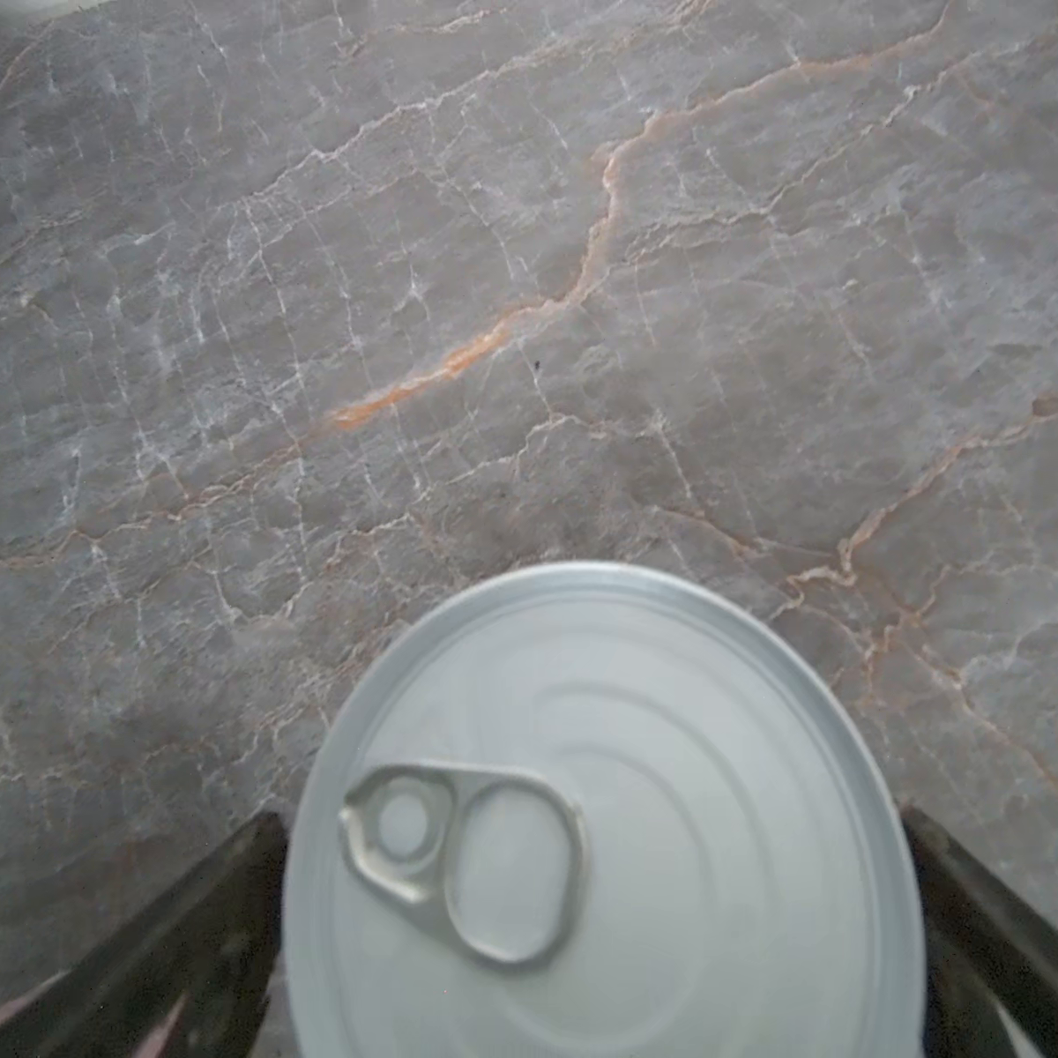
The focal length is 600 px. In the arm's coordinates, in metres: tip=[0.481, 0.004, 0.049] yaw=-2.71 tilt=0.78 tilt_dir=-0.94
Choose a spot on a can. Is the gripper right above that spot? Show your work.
Can: at (599, 850)
Where the gripper would land: (577, 848)
Offset right in the image ~ 0.007 m
Offset up in the image ~ 0.004 m
Image right, in the arm's axes = (cos(yaw), sin(yaw)) = (cos(-2.71), sin(-2.71)) = (-0.908, -0.418)
Image up, in the arm's axes = (-sin(yaw), cos(yaw)) = (0.418, -0.908)
Move = offset right * image right + offset up * image up = 0.007 * (-0.908, -0.418) + 0.004 * (0.418, -0.908) = (-0.005, -0.007) m
Target = tip + move = (0.481, 0.004) + (-0.005, -0.007) = (0.476, -0.003) m
Length of the move = sqrt((-0.005)**2 + (-0.007)**2) = 0.009 m
Lined up (within 0.02 m)? 0.009 < 0.02, so yes
